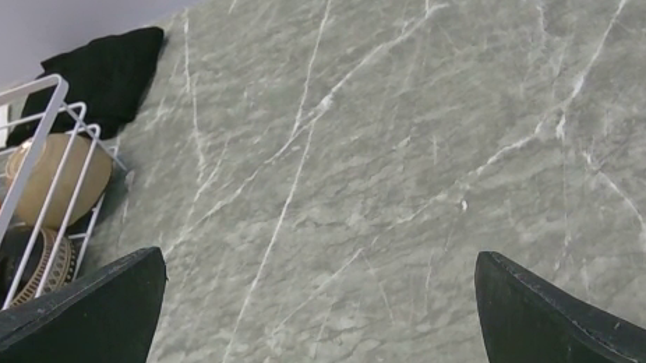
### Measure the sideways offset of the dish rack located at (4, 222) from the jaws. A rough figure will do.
0.26 metres to the left

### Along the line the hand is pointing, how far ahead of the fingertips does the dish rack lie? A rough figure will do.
approx. 0.18 metres

